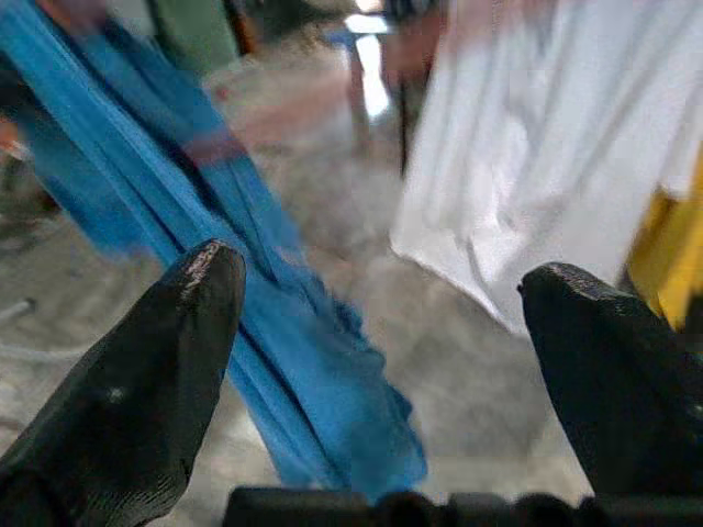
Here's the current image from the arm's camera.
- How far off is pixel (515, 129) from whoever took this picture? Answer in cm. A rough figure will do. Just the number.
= 72
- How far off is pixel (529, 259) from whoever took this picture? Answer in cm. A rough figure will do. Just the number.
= 77
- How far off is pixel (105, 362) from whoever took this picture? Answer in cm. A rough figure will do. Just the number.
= 6
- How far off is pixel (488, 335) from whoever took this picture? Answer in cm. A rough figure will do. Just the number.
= 103
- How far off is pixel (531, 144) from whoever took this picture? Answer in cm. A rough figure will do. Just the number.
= 70
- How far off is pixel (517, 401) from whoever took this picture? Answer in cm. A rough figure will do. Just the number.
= 90
